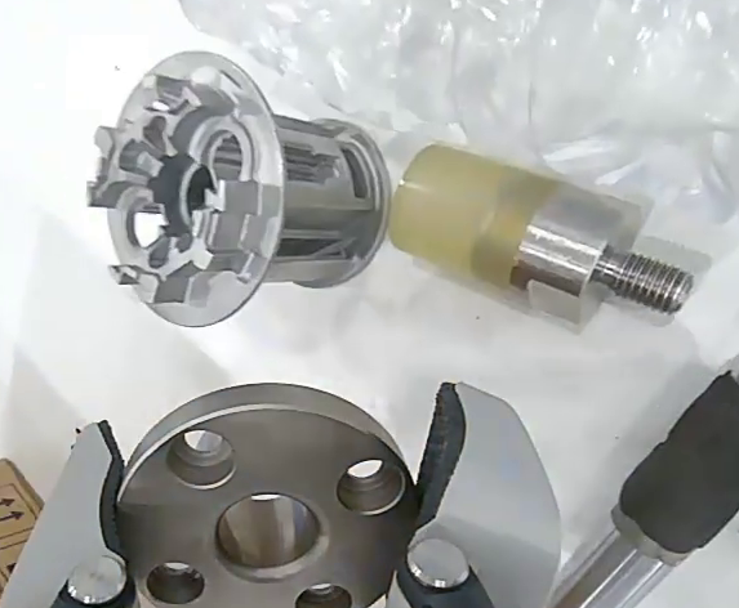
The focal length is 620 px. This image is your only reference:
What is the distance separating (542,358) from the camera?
5.84 inches

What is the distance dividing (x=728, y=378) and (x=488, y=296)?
55 millimetres

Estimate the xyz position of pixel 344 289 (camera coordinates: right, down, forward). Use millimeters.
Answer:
(-9, -5, 178)

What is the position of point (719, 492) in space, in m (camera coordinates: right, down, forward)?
(0.065, 0.035, 0.117)

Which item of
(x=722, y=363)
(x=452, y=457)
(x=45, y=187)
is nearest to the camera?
(x=452, y=457)

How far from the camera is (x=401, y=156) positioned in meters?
0.165

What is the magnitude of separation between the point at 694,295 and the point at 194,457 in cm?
10.3

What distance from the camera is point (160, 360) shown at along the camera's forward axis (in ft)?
0.742

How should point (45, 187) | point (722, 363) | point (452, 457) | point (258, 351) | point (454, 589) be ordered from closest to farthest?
1. point (454, 589)
2. point (452, 457)
3. point (722, 363)
4. point (258, 351)
5. point (45, 187)

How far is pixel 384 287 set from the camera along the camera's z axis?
171 mm

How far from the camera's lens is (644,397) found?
0.447 ft

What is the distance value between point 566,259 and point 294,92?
98 mm

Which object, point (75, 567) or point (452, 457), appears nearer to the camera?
point (75, 567)

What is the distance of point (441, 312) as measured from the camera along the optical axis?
0.532ft

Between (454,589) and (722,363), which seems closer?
(454,589)

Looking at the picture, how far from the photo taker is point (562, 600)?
0.481 ft

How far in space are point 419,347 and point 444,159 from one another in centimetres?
5.0

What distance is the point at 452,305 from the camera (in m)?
0.161

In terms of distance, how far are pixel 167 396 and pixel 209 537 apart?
0.133 metres

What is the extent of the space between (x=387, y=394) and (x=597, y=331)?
5.9cm

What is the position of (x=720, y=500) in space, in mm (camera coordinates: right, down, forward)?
(66, 36, 117)

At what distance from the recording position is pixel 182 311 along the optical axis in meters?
0.139

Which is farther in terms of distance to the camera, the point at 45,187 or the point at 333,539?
the point at 45,187
